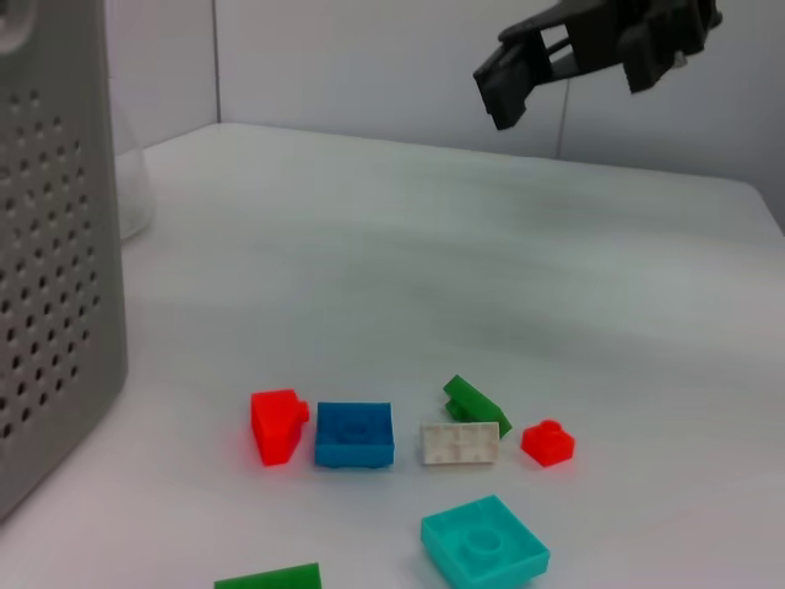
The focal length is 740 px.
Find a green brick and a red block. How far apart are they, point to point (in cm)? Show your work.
Green brick: at (467, 405), depth ≈ 32.7 cm
Red block: at (279, 414), depth ≈ 30.9 cm
Difference in the image plane ≈ 8.0 cm
Depth difference = 32.7 − 30.9 = 1.8 cm
Total distance = √(difference in the image plane² + depth difference²) = √(8.0² + 1.8²) = 8.2 cm
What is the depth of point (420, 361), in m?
0.387
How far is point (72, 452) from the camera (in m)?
0.303
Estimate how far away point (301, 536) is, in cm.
26.6
